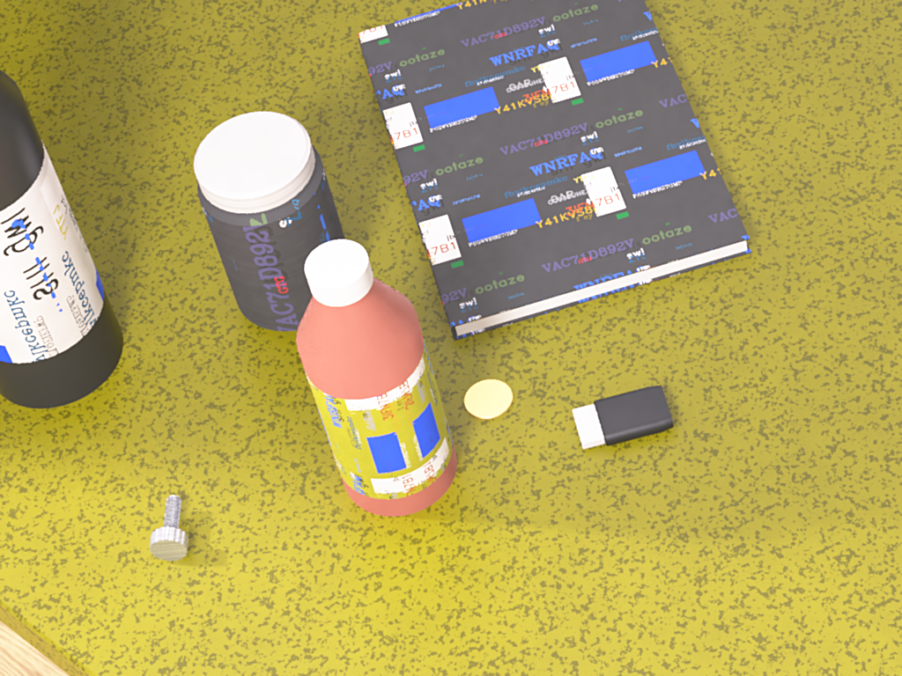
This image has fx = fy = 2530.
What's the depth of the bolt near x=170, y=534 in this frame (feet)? It's 4.2 ft away.
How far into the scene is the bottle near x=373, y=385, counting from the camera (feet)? I'd estimate 3.9 ft.
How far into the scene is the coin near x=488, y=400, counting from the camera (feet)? Roughly 4.3 ft.
